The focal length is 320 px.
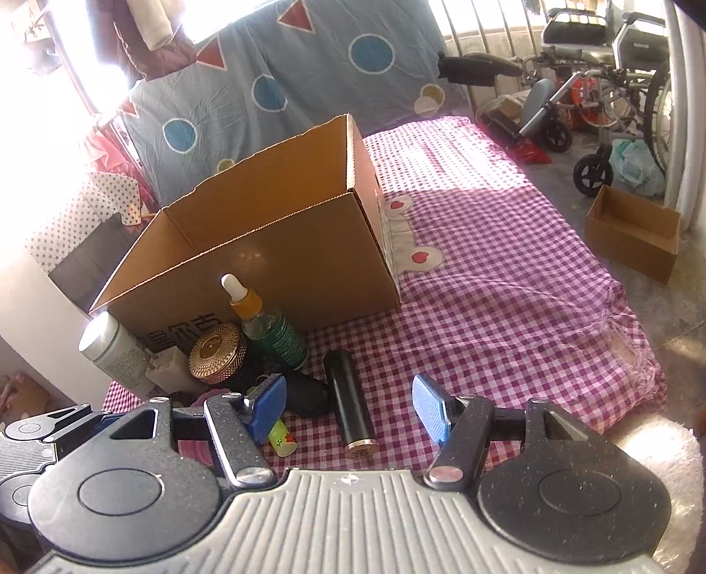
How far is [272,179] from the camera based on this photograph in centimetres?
38.0

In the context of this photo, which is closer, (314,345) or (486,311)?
(486,311)

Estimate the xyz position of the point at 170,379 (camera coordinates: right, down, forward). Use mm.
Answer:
(-161, 69, 257)

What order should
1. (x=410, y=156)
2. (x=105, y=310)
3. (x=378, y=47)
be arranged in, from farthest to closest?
(x=378, y=47), (x=410, y=156), (x=105, y=310)

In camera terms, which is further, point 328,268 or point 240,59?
point 240,59

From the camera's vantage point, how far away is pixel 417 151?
437 mm

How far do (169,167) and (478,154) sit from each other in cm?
166.9

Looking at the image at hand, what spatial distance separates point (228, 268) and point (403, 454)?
0.553ft

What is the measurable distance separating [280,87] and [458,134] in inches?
47.13

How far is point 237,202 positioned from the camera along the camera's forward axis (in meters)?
0.401

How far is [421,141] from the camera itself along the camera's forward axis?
455 mm

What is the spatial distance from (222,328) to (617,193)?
1.049 meters

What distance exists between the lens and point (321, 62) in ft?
3.879

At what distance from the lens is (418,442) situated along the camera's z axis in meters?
0.179

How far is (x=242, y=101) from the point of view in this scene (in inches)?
50.65

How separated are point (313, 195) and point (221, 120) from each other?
134.3 centimetres

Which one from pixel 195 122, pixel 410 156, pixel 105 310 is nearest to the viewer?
pixel 105 310

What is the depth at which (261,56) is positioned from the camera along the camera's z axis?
1.142 meters

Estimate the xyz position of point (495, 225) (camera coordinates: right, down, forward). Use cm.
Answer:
(13.3, -6.9, 27.8)

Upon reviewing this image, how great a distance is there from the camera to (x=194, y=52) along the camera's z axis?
987 mm

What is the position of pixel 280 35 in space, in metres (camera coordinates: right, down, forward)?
(-0.309, -1.164, 1.079)

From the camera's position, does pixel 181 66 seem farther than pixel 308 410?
Yes

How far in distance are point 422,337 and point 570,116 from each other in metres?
1.513
